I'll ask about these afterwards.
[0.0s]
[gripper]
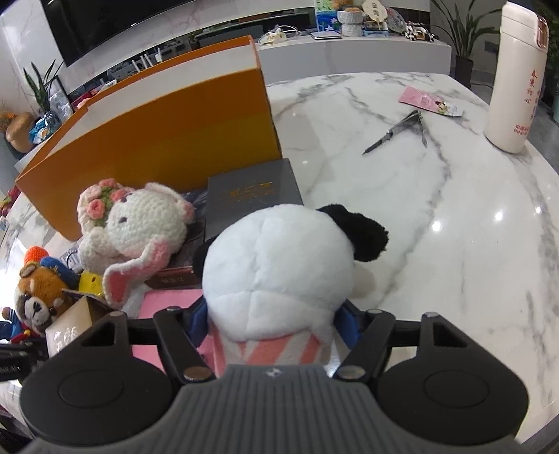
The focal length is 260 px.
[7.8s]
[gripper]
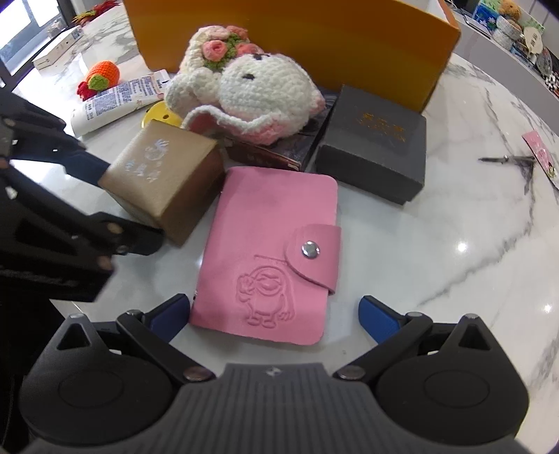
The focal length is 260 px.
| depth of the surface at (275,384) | 0.052 m |
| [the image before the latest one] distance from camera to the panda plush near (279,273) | 0.100 m |
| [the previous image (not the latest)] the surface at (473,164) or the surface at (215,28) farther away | The surface at (215,28) |
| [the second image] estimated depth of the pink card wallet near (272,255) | 0.142 m |
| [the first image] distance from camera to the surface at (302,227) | 0.109 m |
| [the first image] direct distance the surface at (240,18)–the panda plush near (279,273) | 1.662 m |
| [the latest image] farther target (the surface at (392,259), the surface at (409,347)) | The surface at (392,259) |
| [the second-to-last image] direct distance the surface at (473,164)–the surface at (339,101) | 0.211 m |
